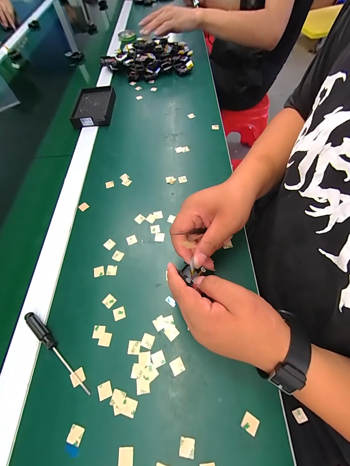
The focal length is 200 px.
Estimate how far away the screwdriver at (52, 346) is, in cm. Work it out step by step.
Edge pixels: (25, 314), (90, 393)
Physical size across the line of sight ≈ 13.0 cm
Size in the image = √((90 - 25)² + (393 - 314)²) = 102 px
Distance from the camera = focal length × physical size / size in the image = 200 × 13.0 / 102 = 25.5 cm
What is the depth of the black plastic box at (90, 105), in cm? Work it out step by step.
Edge pixels: (74, 108), (113, 108)
Physical size across the line of sight ≈ 10.1 cm
Size in the image = 113 - 74 = 39 px
Distance from the camera = focal length × physical size / size in the image = 200 × 10.1 / 39 = 51.8 cm
